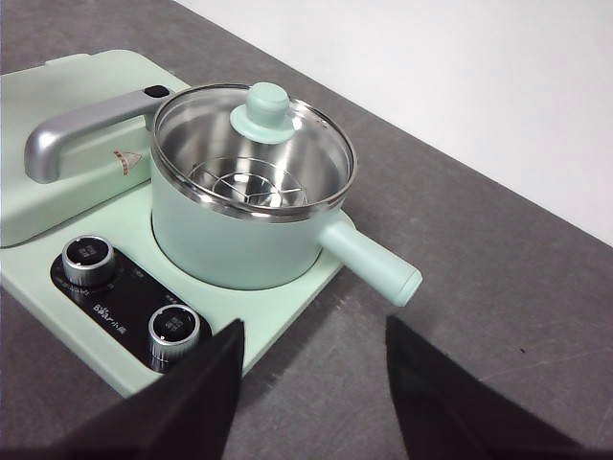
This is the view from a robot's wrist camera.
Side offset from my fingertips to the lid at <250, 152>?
The horizontal offset in the image from the tool tip to the lid at <250, 152> is 0.057 m left.
